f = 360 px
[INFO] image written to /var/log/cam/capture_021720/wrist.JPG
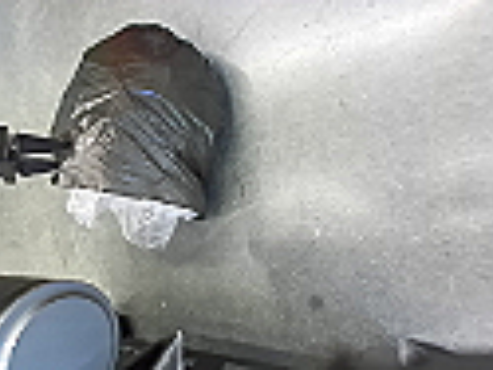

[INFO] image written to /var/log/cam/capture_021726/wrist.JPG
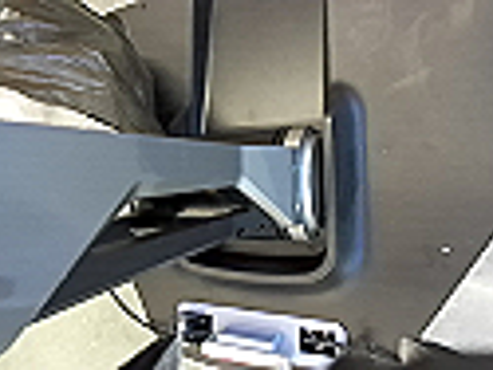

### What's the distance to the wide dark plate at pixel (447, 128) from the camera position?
34.6 centimetres

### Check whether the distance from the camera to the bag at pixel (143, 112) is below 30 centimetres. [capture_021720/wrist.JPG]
nope

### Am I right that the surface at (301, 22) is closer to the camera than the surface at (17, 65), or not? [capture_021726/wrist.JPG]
nope

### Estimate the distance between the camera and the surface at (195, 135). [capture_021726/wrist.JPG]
49.7 centimetres

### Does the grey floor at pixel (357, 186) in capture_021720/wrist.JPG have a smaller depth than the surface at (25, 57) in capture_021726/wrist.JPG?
nope

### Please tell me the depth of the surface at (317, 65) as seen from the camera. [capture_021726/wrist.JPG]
44.2 centimetres

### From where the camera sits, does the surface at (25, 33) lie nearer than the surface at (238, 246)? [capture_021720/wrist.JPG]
nope

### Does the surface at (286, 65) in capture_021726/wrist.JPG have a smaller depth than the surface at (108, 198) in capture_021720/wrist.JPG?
yep

